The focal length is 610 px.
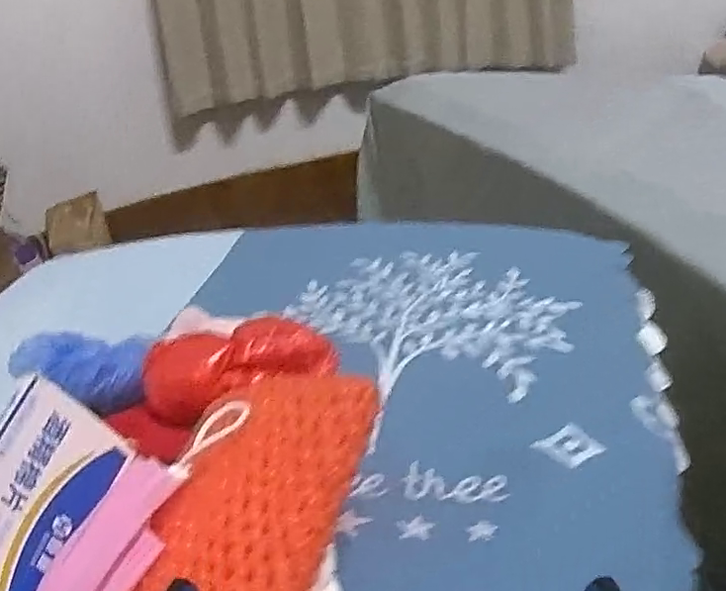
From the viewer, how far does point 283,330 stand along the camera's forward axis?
267 mm

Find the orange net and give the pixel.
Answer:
(262, 560)

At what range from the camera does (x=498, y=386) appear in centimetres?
31.1

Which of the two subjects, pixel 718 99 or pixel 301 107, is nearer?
pixel 718 99

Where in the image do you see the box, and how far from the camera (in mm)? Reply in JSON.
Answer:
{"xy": [25, 521], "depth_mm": 185}

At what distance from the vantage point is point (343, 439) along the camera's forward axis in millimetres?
178

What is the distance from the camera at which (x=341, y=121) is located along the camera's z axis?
222.9 centimetres

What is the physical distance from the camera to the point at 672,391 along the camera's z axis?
642 millimetres

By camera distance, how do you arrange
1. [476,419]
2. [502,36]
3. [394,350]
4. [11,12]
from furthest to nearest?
[502,36] → [11,12] → [394,350] → [476,419]

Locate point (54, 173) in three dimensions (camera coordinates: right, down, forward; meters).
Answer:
(-1.128, -0.504, 2.019)

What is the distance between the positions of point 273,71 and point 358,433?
6.774ft

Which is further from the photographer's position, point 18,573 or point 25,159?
point 25,159

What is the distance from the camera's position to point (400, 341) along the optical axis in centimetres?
36.0

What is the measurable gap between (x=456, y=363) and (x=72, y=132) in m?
2.08

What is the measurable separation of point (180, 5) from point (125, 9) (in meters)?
0.20

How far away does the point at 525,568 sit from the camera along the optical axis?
0.21 m

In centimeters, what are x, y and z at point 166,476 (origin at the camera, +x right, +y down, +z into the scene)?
(-6.4, 5.6, 18.1)

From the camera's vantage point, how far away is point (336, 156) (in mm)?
2245

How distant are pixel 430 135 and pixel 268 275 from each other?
96.6 centimetres
